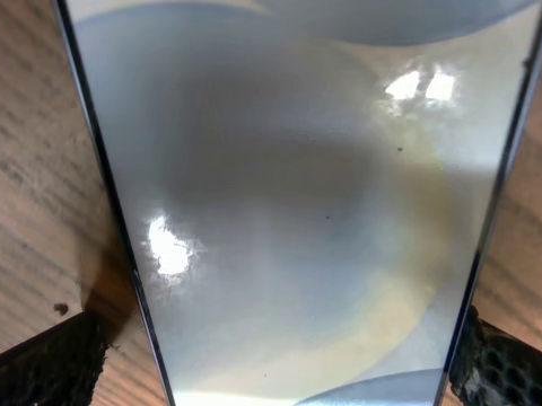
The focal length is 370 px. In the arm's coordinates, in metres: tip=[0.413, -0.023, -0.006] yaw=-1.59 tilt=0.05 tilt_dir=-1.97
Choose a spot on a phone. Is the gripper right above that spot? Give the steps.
Phone: pixel (306, 123)
Going straight down, the gripper lands at: (277, 333)
Offset right in the picture ≈ 0.005 m
Offset up in the picture ≈ 0.055 m
Picture right, in the arm's axes = (cos(yaw), sin(yaw)) = (cos(-1.59), sin(-1.59)) = (-0.019, -1.000)
Picture up, in the arm's axes = (-sin(yaw), cos(yaw)) = (1.000, -0.019)
Move = offset right × picture right + offset up × picture up = 0.005 × (-0.019, -1.000) + 0.055 × (1.000, -0.019) = (0.055, -0.006) m
Target = tip + move = (0.413, -0.023) + (0.055, -0.006) = (0.468, -0.029) m
Distance to move = √(0.055² + (-0.006)²) = 0.055 m
Lined up (within 0.02 m)? 0.055 ≥ 0.02, so no
